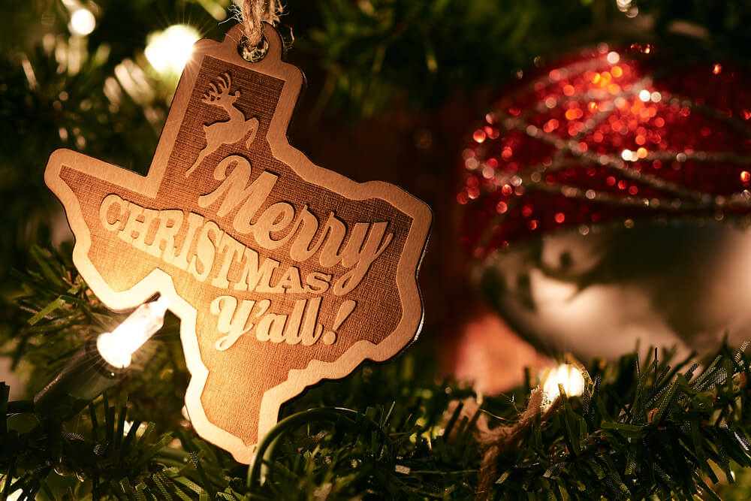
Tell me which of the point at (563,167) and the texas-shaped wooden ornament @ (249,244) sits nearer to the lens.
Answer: texas-shaped wooden ornament @ (249,244)
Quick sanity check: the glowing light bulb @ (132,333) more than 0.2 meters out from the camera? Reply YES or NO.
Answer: NO
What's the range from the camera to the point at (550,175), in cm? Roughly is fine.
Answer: 17
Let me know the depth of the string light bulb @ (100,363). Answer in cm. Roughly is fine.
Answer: 14
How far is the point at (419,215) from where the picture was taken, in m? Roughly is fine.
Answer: 0.14
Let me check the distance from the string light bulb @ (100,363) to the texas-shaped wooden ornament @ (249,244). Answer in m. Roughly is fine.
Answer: 0.04
